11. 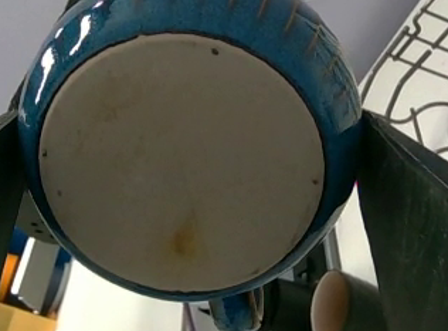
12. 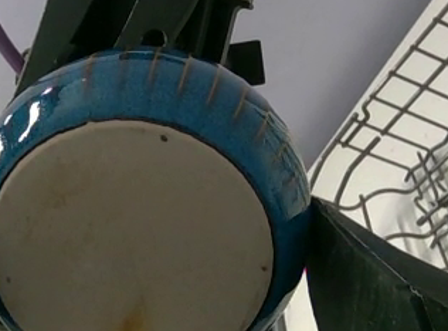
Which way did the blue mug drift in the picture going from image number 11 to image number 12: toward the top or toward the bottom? toward the bottom
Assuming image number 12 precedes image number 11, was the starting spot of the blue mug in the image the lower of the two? yes
